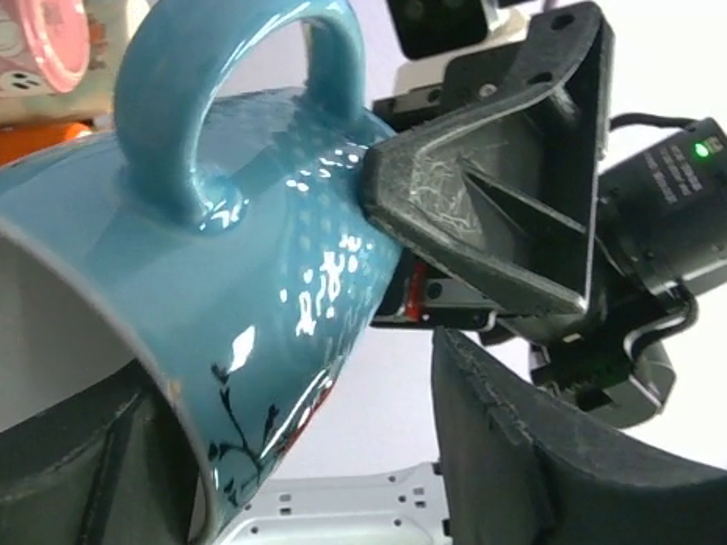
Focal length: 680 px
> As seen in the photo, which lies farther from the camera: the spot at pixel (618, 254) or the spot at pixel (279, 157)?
spot at pixel (618, 254)
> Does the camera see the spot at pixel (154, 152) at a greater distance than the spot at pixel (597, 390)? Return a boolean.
False
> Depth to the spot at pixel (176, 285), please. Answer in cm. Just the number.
10.0
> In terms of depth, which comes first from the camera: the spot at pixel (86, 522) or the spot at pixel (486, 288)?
spot at pixel (86, 522)
